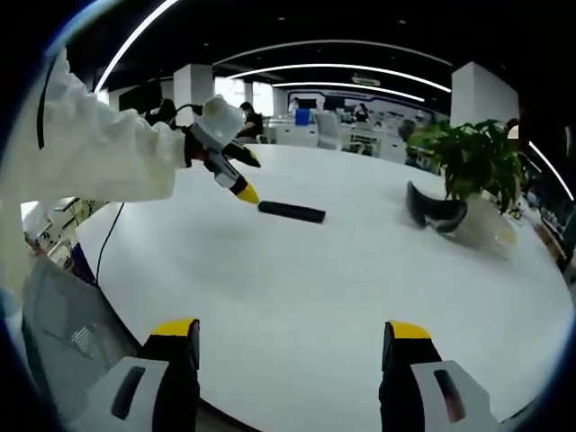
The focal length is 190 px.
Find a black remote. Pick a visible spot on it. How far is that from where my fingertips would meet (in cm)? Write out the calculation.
Where the fingertips would meet: pixel (305, 308), depth ≈ 12.8 cm
Black remote: pixel (290, 211), depth ≈ 41.3 cm
Ahead = object depth − fingertip depth = 41.3 − 12.8 = 28.5 cm
Right of the fingertips ≈ -1.0 cm
Down from the fingertips ≈ -9.6 cm
Straight-line distance = √(ahead² + right² + down²) = √(28.5² + (-1.0)² + (-9.6)²) = 30.1 cm
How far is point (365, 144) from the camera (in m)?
2.278
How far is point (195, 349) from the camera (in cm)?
7.8
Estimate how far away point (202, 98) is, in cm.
279.1
